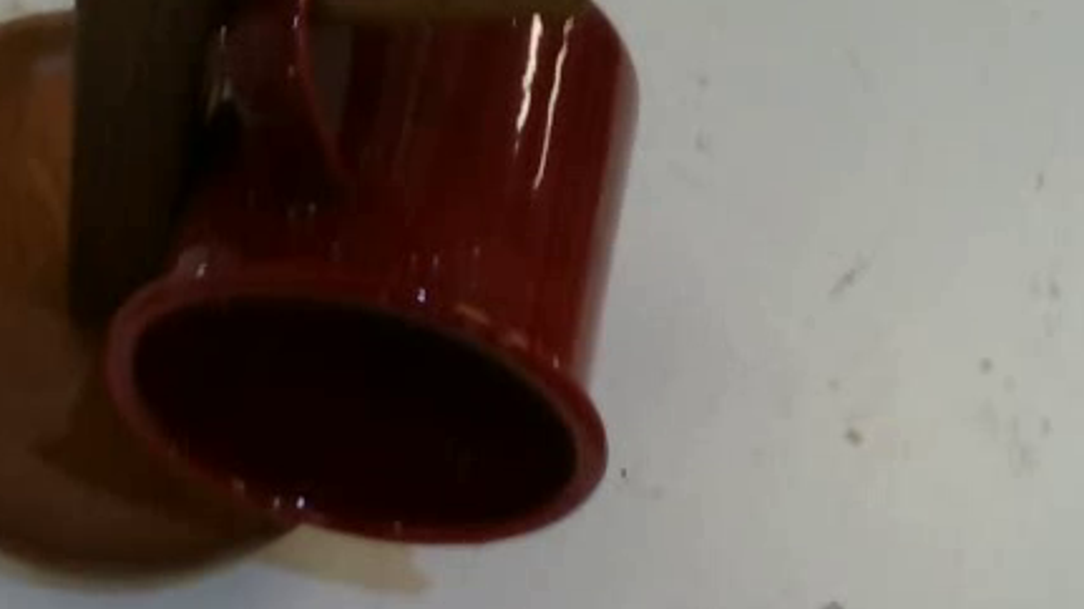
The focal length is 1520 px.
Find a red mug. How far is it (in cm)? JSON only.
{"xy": [388, 293], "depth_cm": 25.6}
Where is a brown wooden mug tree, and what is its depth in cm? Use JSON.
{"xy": [1, 346], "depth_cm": 36.6}
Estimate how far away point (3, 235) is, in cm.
37.6
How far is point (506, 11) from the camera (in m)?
0.234
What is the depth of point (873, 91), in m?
0.450
